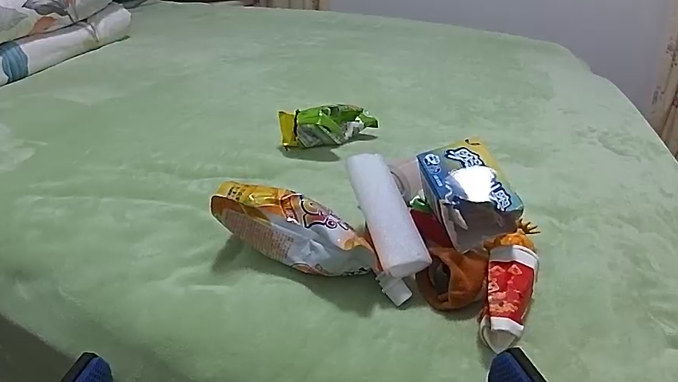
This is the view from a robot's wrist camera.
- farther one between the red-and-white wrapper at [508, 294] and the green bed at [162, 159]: green bed
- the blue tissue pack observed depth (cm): 31.2
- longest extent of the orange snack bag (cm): 13.4
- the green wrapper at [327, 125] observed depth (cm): 53.6
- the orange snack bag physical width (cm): 5.3
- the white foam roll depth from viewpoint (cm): 34.7
